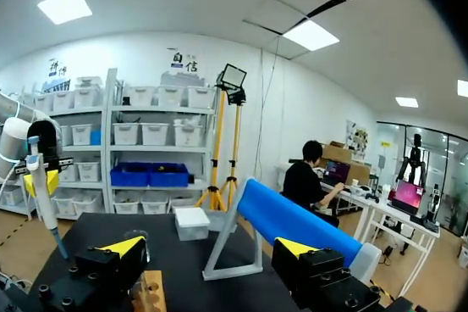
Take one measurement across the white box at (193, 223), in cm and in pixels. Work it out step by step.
Actual size ≈ 10.9 cm
Endpoints: (176, 224), (209, 223)
Size in pixels = √((209 − 176)² + (224 − 223)²) = 33 px
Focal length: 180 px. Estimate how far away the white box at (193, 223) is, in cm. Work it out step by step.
Distance from the camera = focal length × actual size ÷ size in pixels = 180 × 10.9 ÷ 33 = 59.5 cm
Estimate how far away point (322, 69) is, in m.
2.407
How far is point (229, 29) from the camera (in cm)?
179.7
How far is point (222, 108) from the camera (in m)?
1.732
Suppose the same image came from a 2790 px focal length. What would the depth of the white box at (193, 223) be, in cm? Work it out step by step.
Distance from the camera = focal length × actual size ÷ size in pixels = 2790 × 10.9 ÷ 33 = 921.5 cm
